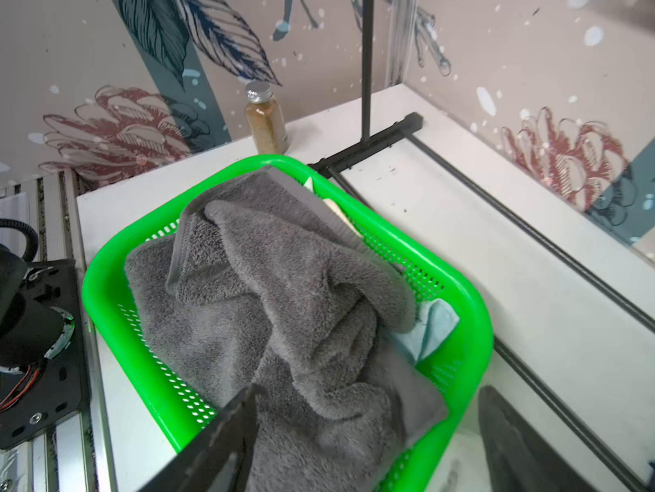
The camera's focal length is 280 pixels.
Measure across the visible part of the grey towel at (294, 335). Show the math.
Actual size: about 29.6 cm
Edge pixels: (199, 195), (387, 471)
Size in the image = sqrt((387 - 199)^2 + (471 - 195)^2) = 334 px
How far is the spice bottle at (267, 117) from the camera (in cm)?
48.8
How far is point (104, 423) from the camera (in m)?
0.292
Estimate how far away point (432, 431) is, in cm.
21.8
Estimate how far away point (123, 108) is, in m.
0.483
